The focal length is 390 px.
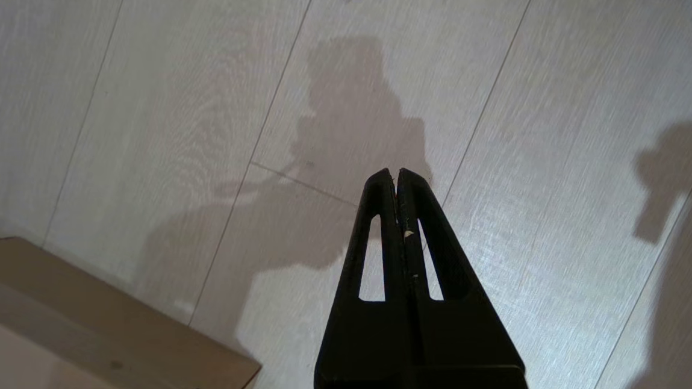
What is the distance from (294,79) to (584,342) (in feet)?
1.251

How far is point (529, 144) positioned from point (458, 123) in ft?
0.227

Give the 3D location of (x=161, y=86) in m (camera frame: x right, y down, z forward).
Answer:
(-0.198, -0.117, 0.425)

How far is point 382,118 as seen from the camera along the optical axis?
38.1 cm

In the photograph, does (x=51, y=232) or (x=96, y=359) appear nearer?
(x=96, y=359)

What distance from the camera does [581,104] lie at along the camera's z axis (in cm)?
34.7

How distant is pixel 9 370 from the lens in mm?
317

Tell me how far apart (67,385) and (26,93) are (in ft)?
1.103

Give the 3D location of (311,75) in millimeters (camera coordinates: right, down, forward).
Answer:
(-35, -120, 394)

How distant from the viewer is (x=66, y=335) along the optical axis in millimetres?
343

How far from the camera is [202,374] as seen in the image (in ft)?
1.199

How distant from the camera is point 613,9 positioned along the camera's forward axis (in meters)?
0.340

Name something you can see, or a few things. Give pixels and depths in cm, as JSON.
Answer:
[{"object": "shoebox", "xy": [67, 313], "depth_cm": 37.3}]

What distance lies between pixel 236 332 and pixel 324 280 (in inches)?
4.49

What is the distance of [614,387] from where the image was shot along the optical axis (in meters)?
0.351

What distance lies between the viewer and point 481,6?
36.0 cm
